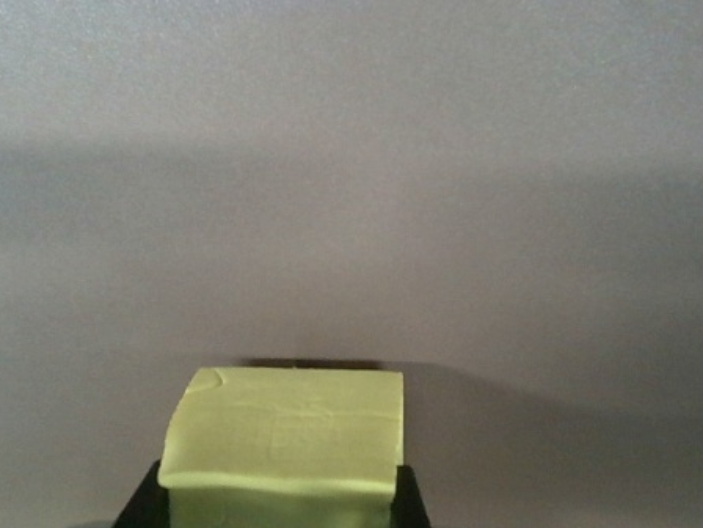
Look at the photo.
Question: In this picture, how far from the camera is the spot at pixel 292,407 in meters?
Answer: 0.163

Question: Is the spot at pixel 193,63 at less than 0.11 m from the camera?
Answer: nope

Question: Give me the depth of the spot at pixel 496,293. Use meters.
Answer: 0.193

